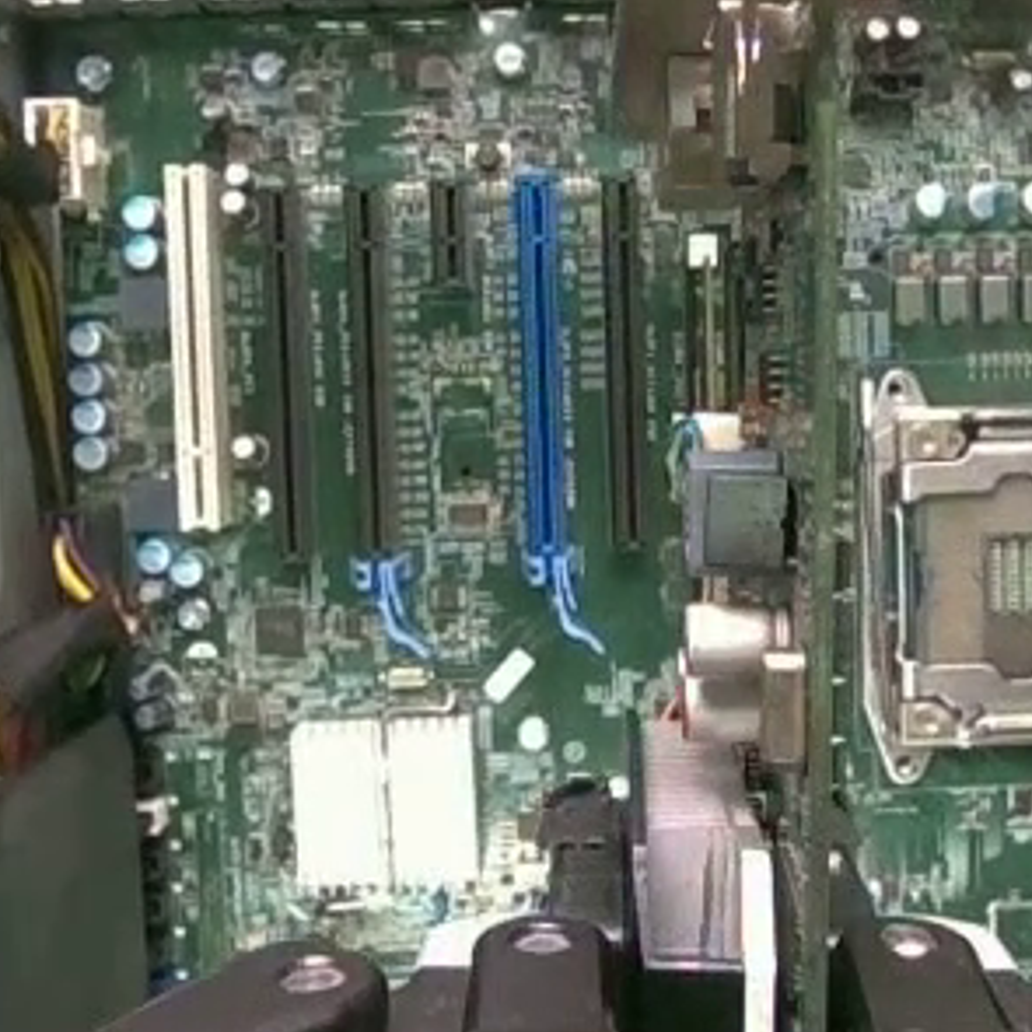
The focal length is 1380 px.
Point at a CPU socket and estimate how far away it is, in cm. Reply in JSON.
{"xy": [1012, 522], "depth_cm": 33.8}
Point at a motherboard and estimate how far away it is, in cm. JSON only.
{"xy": [872, 474], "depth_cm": 33.7}
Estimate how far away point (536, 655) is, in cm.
33.9
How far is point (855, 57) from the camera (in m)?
0.333
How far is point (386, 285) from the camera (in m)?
0.333
